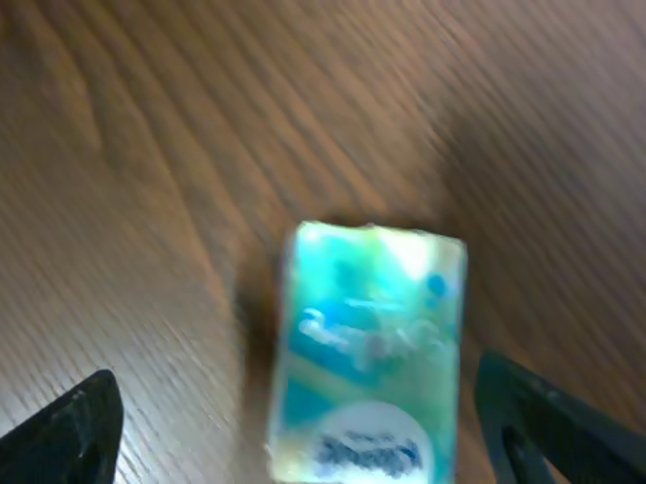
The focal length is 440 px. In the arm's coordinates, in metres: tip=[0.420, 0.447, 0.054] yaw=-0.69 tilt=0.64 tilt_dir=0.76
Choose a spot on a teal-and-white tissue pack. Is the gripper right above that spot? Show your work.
Teal-and-white tissue pack: at (364, 409)
Where the gripper would land: (275, 384)
Error right in the image ≈ 0.025 m
Error up in the image ≈ -0.007 m
Image right, in the arm's axes = (cos(yaw), sin(yaw)) = (cos(-0.69), sin(-0.69)) = (0.771, -0.637)
Image up, in the arm's axes = (-sin(yaw), cos(yaw)) = (0.637, 0.771)
Move = error right * image right + error up * image up = 0.025 * (0.771, -0.637) + (-0.007) * (0.637, 0.771) = (0.015, -0.021) m
New position = tip + move = (0.420, 0.447) + (0.015, -0.021) = (0.435, 0.426) m
Distance to move = sqrt(0.015^2 + (-0.021)^2) = 0.026 m
Lined up (within 0.02 m)? 0.026 >= 0.02, so no
